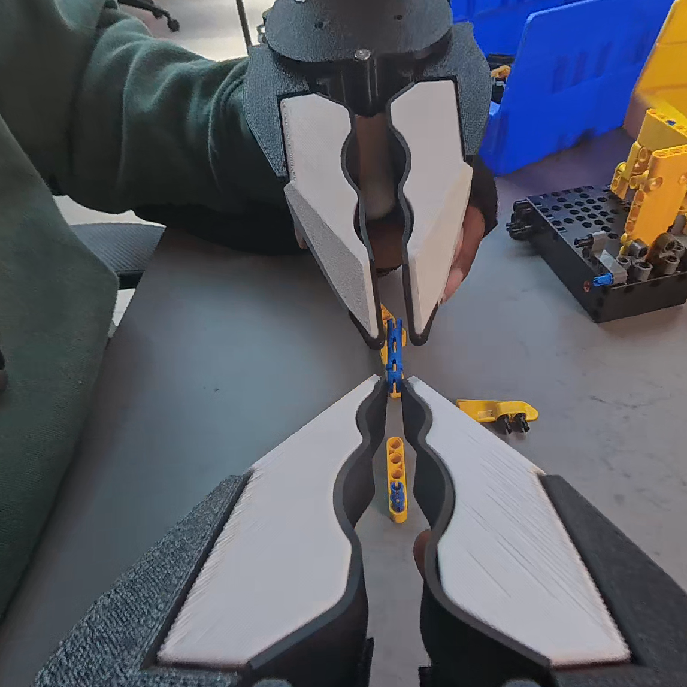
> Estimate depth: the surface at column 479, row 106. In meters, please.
Maybe 0.188 m.
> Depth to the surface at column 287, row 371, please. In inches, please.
Looks like 10.5 in.
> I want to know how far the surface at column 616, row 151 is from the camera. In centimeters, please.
41.6 cm from the camera.
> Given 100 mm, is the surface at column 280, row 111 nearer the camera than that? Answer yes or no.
No
